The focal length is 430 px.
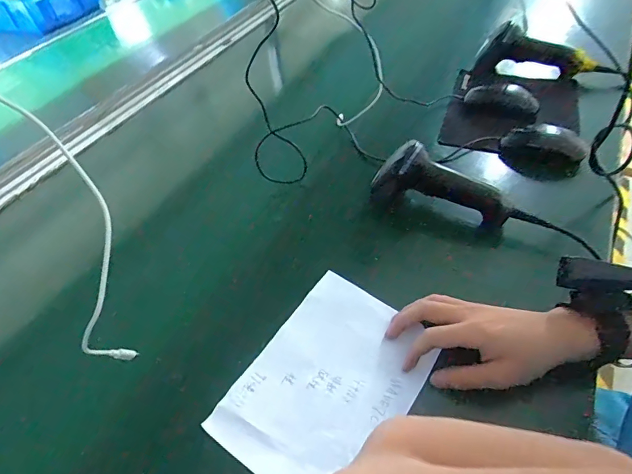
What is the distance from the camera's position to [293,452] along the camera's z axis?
14.72 inches

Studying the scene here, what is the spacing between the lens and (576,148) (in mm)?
615

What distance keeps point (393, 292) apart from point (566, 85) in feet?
1.598

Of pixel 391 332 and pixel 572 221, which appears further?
pixel 572 221

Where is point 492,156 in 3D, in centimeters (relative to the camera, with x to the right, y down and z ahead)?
(26.2, -11.9, 63.9)

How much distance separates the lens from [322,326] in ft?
1.497

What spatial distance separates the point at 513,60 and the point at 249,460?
800 millimetres

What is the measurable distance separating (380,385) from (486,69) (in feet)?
2.205

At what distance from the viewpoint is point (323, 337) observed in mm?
448

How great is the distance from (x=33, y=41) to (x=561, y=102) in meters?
1.329

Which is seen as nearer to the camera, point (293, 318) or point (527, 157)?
point (293, 318)

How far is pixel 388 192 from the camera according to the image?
0.577 metres

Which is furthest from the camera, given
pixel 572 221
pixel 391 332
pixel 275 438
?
pixel 572 221

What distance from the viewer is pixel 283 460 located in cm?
37.0

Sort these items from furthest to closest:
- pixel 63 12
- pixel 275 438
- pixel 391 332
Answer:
pixel 63 12 → pixel 391 332 → pixel 275 438

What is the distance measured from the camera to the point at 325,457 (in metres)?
0.367

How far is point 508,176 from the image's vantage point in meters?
0.625

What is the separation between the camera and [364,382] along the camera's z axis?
41.6cm

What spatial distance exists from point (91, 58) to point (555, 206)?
1.486 m

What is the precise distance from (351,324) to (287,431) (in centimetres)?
12.5

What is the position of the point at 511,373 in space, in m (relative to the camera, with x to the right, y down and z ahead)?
(0.172, 0.120, 0.378)

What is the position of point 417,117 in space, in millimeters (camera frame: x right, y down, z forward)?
(172, -202, 727)

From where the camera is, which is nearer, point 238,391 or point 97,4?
point 238,391
